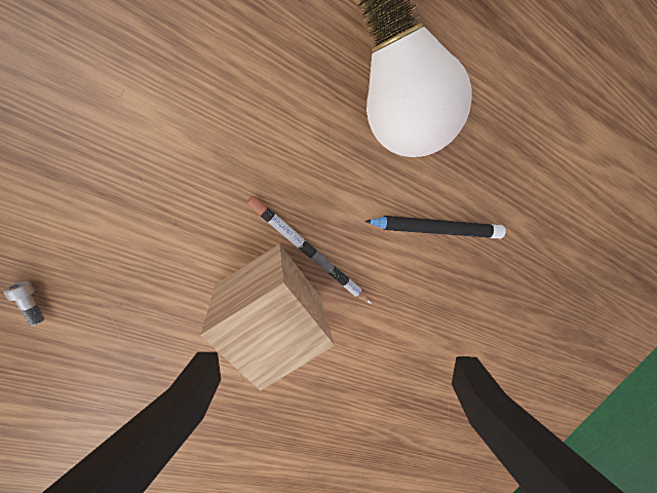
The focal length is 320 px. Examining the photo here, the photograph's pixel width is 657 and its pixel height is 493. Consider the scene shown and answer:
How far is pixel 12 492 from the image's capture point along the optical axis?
0.257m

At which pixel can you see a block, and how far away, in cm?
(267, 318), 17.3 cm

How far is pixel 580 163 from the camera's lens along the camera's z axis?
23.0cm

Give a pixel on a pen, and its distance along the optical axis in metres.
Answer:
(305,247), 0.210 metres

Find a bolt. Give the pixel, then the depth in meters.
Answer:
[25, 301], 0.189 meters

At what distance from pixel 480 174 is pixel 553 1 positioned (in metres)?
0.101

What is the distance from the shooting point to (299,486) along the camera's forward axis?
1.046 feet

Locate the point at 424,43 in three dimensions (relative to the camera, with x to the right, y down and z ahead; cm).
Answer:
(4.3, -9.1, 14.3)

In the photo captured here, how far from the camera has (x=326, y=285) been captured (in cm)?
23.3

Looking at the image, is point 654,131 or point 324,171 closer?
point 324,171

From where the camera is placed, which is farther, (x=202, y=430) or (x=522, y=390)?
(x=522, y=390)

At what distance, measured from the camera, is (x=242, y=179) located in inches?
7.59

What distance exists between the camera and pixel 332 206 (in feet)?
0.688

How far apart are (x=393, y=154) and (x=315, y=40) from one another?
0.078 meters

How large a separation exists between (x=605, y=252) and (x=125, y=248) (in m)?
0.364

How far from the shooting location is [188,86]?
169 millimetres

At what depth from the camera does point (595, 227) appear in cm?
25.6

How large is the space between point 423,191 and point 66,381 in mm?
282

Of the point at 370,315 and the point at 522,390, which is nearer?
the point at 370,315

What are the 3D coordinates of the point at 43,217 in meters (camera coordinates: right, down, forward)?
(-0.162, -0.017, 0.182)

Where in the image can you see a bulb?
[412,82]
